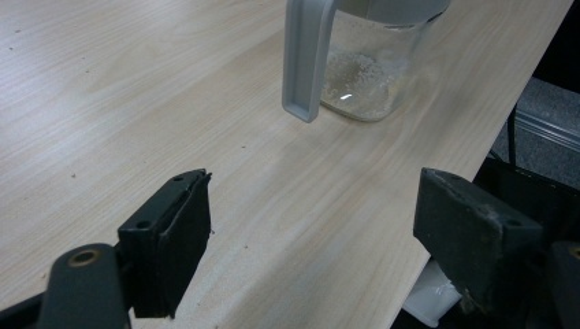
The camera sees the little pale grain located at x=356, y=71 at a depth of 17.3 centimeters.
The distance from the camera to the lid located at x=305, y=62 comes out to 14.6 centimeters.
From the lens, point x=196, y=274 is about 13.9 centimeters away.
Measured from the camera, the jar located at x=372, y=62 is 16.4 centimeters away.
